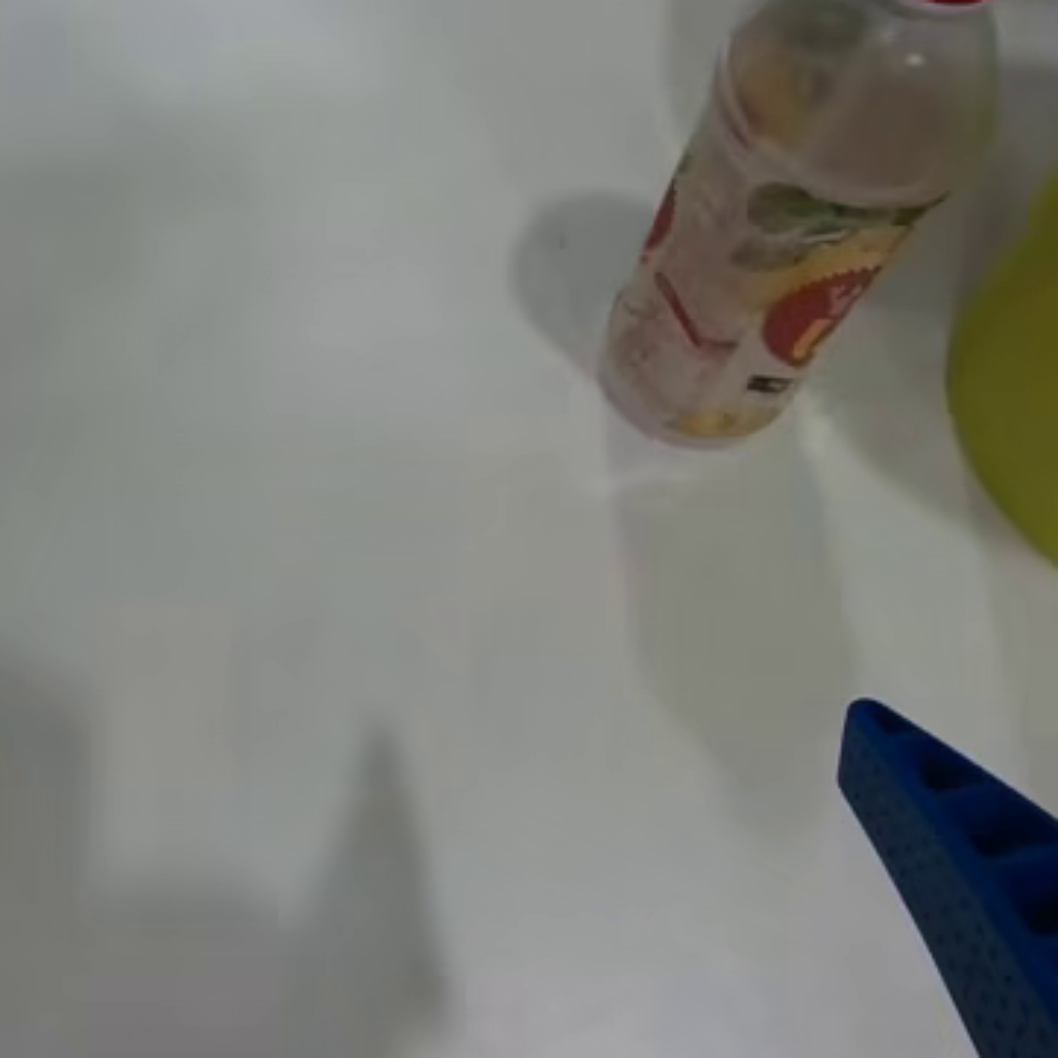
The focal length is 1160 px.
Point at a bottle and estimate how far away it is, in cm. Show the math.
Location: (822, 130)
Endpoints: (726, 44), (931, 206)
Size in the image = sqrt((931 - 726)**2 + (206 - 44)**2) = 261 px
True size ~ 6.2 cm
Depth = focal length * true size / size in the image = 1160 * 6.2 / 261 = 27.6 cm
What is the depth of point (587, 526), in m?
0.380
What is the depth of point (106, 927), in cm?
31.2
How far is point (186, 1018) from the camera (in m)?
0.304
